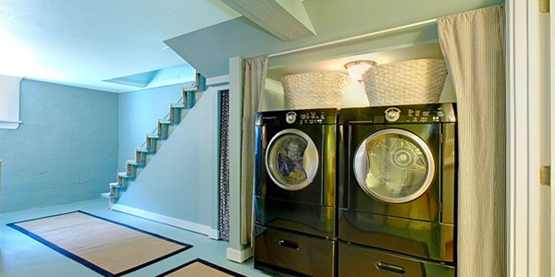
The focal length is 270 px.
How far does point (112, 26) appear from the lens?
8.31ft

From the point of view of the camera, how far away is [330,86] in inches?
85.4

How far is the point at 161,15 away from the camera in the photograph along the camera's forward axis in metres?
2.31

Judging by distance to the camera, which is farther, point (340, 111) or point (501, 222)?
point (340, 111)

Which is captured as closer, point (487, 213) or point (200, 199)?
point (487, 213)

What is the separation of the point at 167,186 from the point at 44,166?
2636 mm

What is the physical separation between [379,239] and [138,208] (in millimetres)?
3780

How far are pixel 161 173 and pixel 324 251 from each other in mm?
2851

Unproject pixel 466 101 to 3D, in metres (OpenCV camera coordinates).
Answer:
(1.13, -0.22, 1.61)

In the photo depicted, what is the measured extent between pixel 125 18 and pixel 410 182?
105 inches

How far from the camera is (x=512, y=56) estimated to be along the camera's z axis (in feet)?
4.66

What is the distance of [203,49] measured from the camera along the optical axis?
2.88 m

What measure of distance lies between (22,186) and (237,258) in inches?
170

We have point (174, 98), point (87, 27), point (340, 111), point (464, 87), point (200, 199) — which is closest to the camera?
point (464, 87)

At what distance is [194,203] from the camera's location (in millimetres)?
3574

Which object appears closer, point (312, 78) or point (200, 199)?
point (312, 78)

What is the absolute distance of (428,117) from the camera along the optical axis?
66.1 inches

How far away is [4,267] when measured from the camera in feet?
7.98

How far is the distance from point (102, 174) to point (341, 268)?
17.6ft

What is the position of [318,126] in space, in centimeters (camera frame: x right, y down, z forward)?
(31, -9, 206)

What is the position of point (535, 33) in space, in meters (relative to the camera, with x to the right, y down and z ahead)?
(1.32, -0.54, 1.38)

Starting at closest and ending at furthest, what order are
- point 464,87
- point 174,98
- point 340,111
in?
point 464,87
point 340,111
point 174,98

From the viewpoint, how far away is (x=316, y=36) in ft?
7.08
